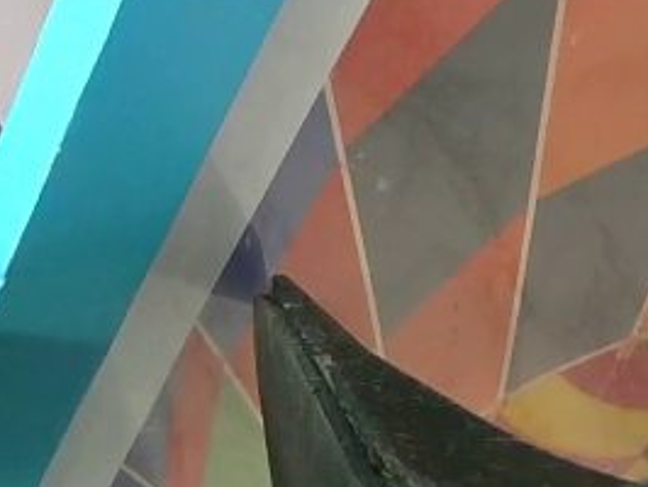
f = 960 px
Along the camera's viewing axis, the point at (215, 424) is 15.9 cm out.
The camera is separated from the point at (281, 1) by 12.0 cm.
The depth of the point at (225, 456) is 16.3 cm.
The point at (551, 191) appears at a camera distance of 18.5 cm.
